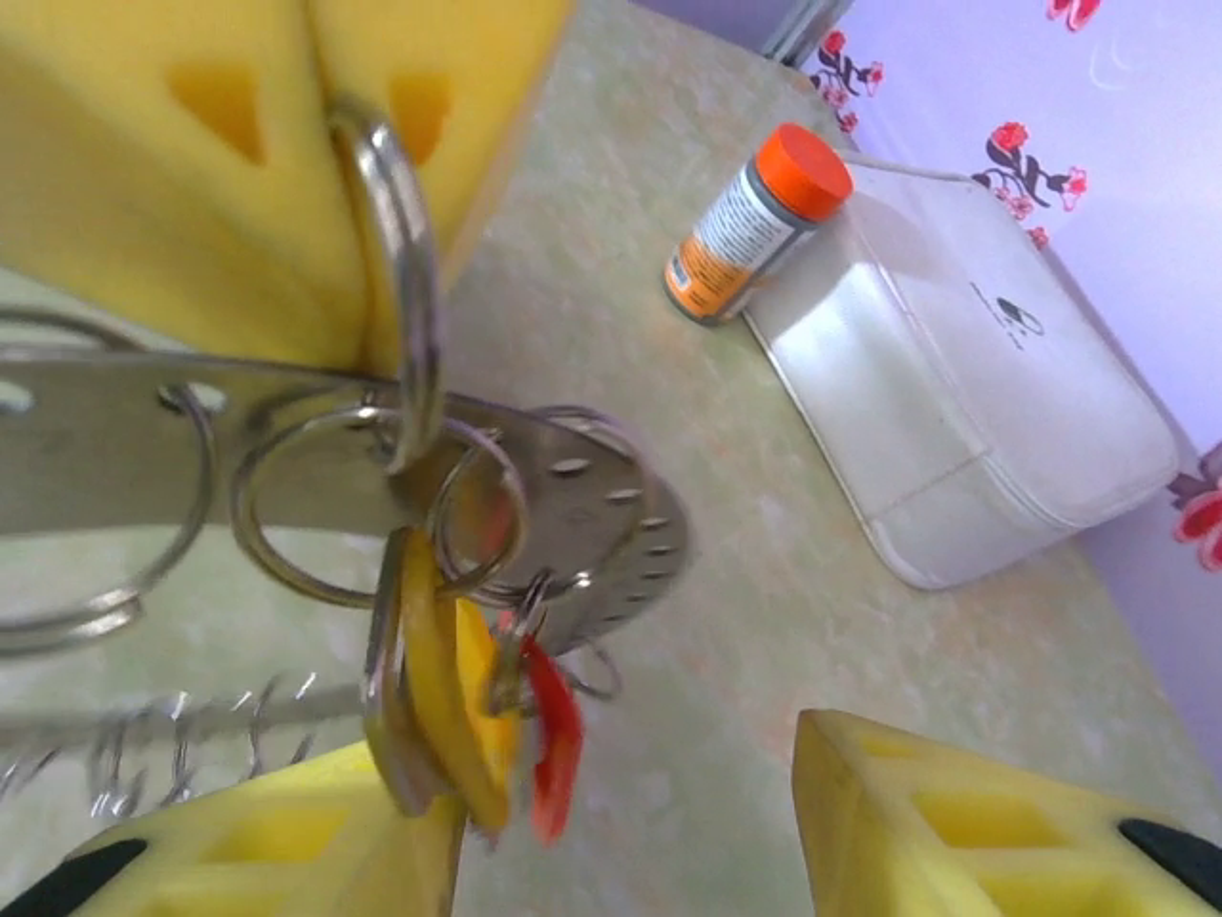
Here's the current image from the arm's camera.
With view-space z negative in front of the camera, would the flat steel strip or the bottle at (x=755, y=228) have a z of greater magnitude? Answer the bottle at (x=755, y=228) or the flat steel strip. the bottle
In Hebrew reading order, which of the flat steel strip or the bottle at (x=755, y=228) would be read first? the bottle
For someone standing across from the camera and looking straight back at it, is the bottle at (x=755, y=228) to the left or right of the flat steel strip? left
